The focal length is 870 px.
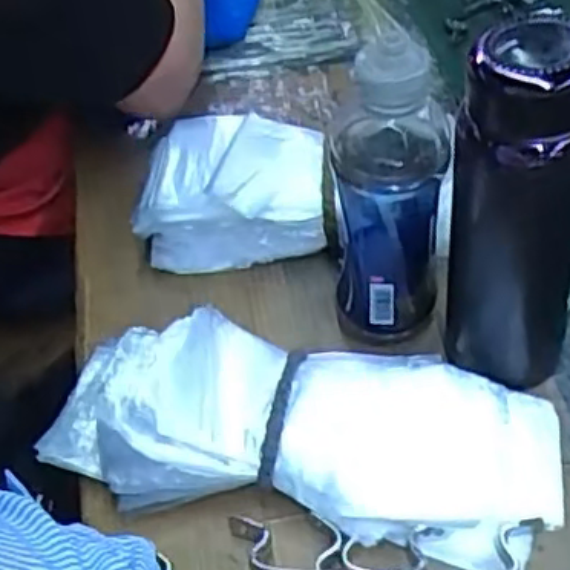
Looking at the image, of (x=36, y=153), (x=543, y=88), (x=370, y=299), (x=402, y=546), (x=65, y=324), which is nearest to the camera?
(x=543, y=88)

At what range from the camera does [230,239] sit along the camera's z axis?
66.9 cm

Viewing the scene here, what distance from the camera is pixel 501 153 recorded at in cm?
45.0

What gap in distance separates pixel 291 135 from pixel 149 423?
0.257 metres

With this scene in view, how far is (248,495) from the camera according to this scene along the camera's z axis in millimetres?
532

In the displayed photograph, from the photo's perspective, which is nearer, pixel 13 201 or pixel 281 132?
pixel 281 132

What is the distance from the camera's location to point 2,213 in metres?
0.791

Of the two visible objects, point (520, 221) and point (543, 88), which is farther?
point (520, 221)

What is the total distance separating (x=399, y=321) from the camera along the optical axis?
587 mm

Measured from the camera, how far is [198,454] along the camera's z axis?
1.733 ft

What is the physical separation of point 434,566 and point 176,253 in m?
0.310

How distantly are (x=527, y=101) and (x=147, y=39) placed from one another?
0.388 meters

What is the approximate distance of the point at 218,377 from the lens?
55.3 cm

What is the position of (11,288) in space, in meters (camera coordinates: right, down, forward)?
(-0.260, 0.004, 0.831)

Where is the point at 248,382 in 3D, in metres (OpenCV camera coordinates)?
(-0.023, 0.062, 0.554)

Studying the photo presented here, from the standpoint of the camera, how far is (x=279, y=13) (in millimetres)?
933

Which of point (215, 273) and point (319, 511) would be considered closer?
point (319, 511)

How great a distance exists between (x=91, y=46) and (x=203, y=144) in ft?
0.398

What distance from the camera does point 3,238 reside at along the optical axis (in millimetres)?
801

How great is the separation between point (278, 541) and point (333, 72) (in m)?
0.477

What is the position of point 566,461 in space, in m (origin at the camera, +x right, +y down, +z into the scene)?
(0.175, 0.110, 0.543)

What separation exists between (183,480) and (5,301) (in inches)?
15.61

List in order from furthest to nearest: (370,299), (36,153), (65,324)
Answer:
(65,324) → (36,153) → (370,299)
